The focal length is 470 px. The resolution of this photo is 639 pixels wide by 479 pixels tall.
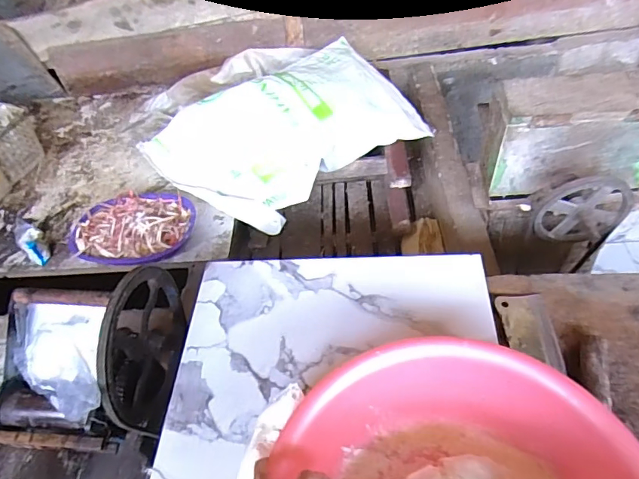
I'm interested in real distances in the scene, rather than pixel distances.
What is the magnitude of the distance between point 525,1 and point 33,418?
5.925ft

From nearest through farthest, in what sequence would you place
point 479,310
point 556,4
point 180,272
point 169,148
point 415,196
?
point 479,310 → point 180,272 → point 169,148 → point 415,196 → point 556,4

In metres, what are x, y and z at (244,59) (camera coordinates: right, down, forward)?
(-0.260, -0.625, 1.622)

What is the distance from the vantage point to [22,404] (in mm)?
695

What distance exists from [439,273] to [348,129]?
0.552 m

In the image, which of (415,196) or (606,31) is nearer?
(415,196)

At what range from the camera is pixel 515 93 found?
993 mm

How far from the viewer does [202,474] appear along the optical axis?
2.049 feet

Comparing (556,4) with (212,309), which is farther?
(556,4)

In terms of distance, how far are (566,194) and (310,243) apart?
0.674m

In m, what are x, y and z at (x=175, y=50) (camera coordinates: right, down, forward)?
(-0.499, -0.655, 1.618)

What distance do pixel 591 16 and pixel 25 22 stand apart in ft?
6.217

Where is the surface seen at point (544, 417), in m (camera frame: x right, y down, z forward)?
(0.268, 0.212, 0.558)

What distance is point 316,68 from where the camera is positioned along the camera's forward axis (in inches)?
53.18

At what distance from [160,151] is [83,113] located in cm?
58.4

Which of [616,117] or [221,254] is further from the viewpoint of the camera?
[221,254]

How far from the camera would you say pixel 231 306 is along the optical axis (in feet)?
2.615

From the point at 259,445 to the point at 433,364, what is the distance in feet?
0.770

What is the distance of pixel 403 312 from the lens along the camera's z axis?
755 mm

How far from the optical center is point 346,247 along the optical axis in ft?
4.413

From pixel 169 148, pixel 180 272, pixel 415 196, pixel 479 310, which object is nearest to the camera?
pixel 479 310

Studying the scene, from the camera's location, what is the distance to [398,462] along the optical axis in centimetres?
61.0

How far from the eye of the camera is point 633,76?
3.250 ft
